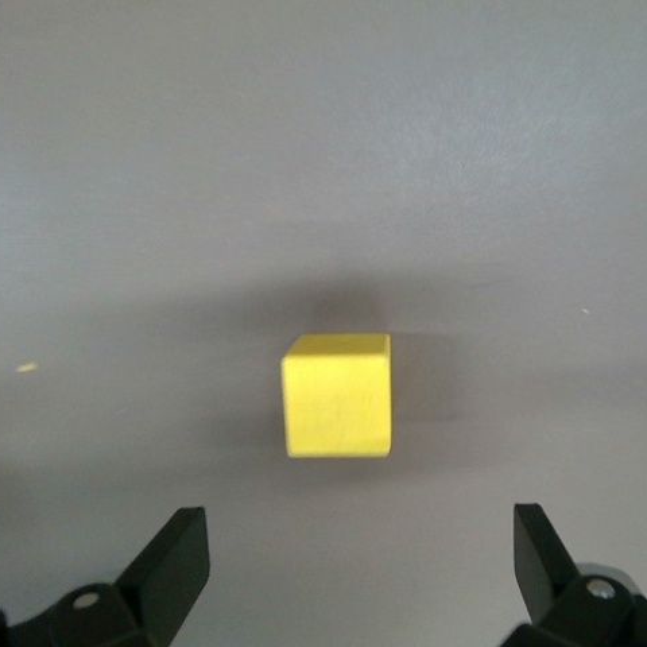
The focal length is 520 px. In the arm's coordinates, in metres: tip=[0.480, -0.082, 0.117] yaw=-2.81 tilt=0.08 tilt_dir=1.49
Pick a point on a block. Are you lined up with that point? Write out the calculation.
Block: at (340, 395)
Going straight down, the gripper lands at: (377, 413)
Offset right in the picture ≈ -0.018 m
Offset up in the picture ≈ 0.009 m
Picture right, in the arm's axes = (cos(yaw), sin(yaw)) = (cos(-2.81), sin(-2.81)) = (-0.946, -0.326)
Picture up, in the arm's axes = (-sin(yaw), cos(yaw)) = (0.326, -0.946)
Move = offset right × picture right + offset up × picture up = -0.018 × (-0.946, -0.326) + 0.009 × (0.326, -0.946) = (0.020, -0.003) m
Target = tip + move = (0.480, -0.082) + (0.020, -0.003) = (0.500, -0.085) m
Distance to move = √(0.020² + (-0.003)²) = 0.02022 m
Lined up (within 0.02 m)? 0.02022 ≥ 0.02, so no
